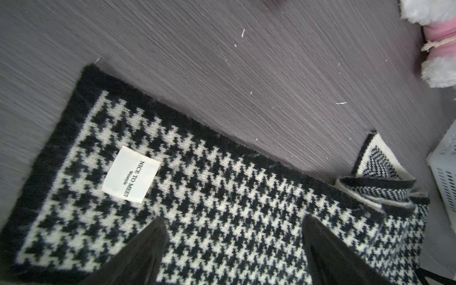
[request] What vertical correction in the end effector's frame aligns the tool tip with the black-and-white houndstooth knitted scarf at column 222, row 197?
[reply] 6.8 centimeters down
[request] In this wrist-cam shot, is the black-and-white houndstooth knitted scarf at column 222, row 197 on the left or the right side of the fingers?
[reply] Left
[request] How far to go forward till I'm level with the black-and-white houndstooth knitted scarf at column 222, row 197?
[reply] Roughly 8.8 centimeters
